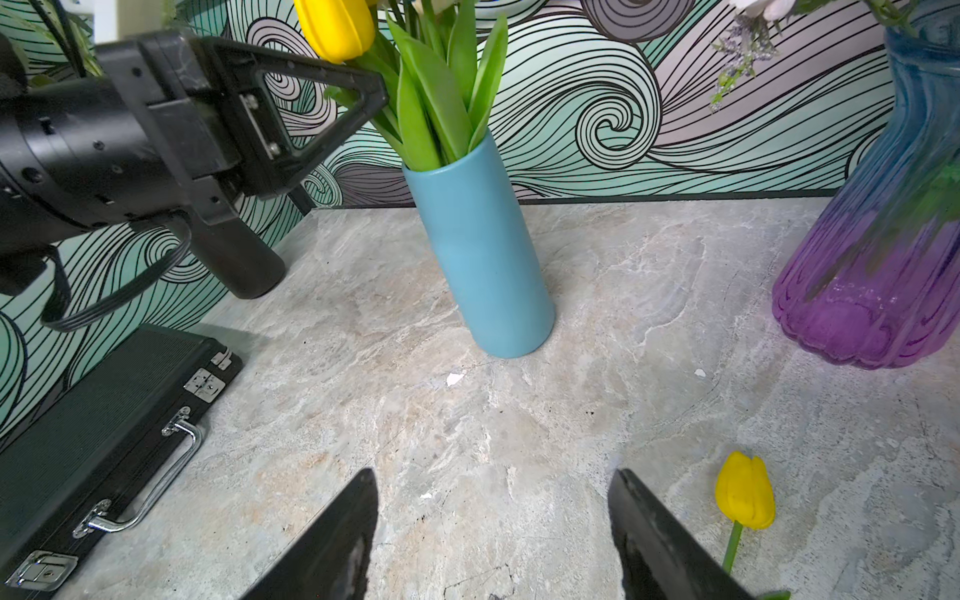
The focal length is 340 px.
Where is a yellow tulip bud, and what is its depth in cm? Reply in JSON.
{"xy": [338, 28], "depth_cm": 17.0}
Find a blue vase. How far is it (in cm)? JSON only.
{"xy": [465, 198], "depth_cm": 25.6}
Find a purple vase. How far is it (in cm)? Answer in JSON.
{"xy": [868, 284], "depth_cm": 24.3}
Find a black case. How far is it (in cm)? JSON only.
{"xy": [125, 413], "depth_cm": 40.6}
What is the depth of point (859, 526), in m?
0.23
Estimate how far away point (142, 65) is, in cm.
12.3
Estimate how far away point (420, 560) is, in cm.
28.2
